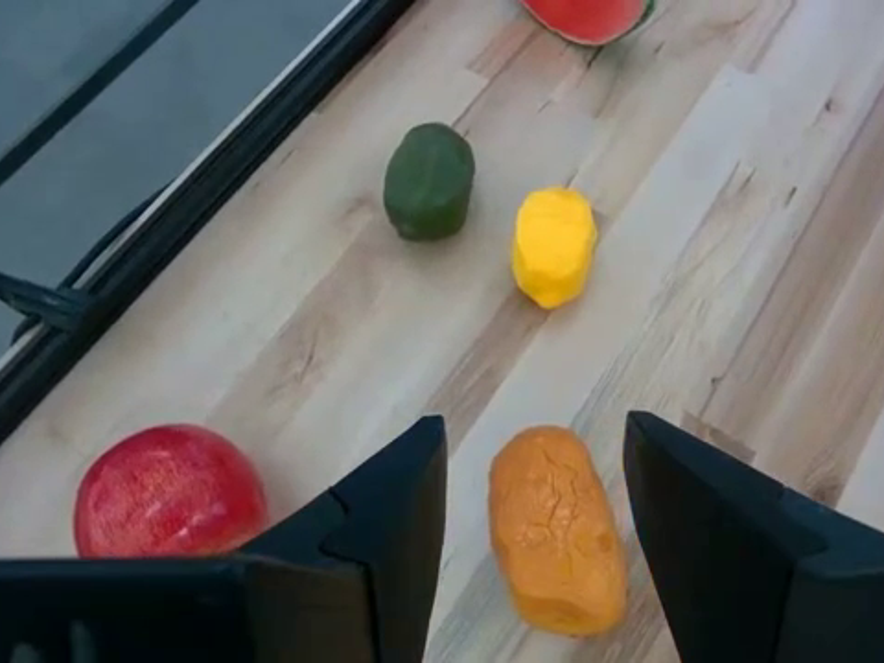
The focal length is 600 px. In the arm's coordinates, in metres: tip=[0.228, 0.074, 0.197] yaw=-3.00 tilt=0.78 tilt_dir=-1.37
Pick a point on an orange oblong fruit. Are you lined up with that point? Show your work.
Orange oblong fruit: at (557, 531)
Spot straight below the gripper: (527, 537)
Offset right in the picture ≈ 0.012 m
Offset up in the picture ≈ 0.002 m
Picture right, in the arm's axes = (cos(yaw), sin(yaw)) = (cos(-3.00), sin(-3.00)) = (-0.990, -0.141)
Picture up, in the arm's axes = (-sin(yaw), cos(yaw)) = (0.141, -0.990)
Move = offset right × picture right + offset up × picture up = 0.012 × (-0.990, -0.141) + 0.002 × (0.141, -0.990) = (-0.012, -0.004) m
New position = tip + move = (0.228, 0.074) + (-0.012, -0.004) = (0.216, 0.070) m
Distance to move = √((-0.012)² + (-0.004)²) = 0.013 m
Lined up (within 0.02 m)? 0.013 < 0.02, so yes
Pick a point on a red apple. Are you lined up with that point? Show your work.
Red apple: at (170, 496)
Spot straight below the gripper: (527, 537)
Offset right in the picture ≈ -0.154 m
Offset up in the picture ≈ 0.017 m
Picture right, in the arm's axes = (cos(yaw), sin(yaw)) = (cos(-3.00), sin(-3.00)) = (-0.990, -0.141)
Picture up, in the arm's axes = (-sin(yaw), cos(yaw)) = (0.141, -0.990)
Move = offset right × picture right + offset up × picture up = -0.154 × (-0.990, -0.141) + 0.017 × (0.141, -0.990) = (0.155, 0.005) m
New position = tip + move = (0.228, 0.074) + (0.155, 0.005) = (0.383, 0.079) m
Distance to move = √(0.155² + 0.005²) = 0.155 m
Lined up (within 0.02 m)? 0.155 ≥ 0.02, so no
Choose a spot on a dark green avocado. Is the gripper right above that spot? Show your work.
Dark green avocado: at (430, 179)
Spot straight below the gripper: (527, 537)
Offset right in the picture ≈ -0.049 m
Offset up in the picture ≈ 0.196 m
Picture right, in the arm's axes = (cos(yaw), sin(yaw)) = (cos(-3.00), sin(-3.00)) = (-0.990, -0.141)
Picture up, in the arm's axes = (-sin(yaw), cos(yaw)) = (0.141, -0.990)
Move = offset right × picture right + offset up × picture up = -0.049 × (-0.990, -0.141) + 0.196 × (0.141, -0.990) = (0.076, -0.187) m
New position = tip + move = (0.228, 0.074) + (0.076, -0.187) = (0.304, -0.113) m
Distance to move = √(0.076² + (-0.187)²) = 0.202 m
Lined up (within 0.02 m)? 0.202 ≥ 0.02, so no
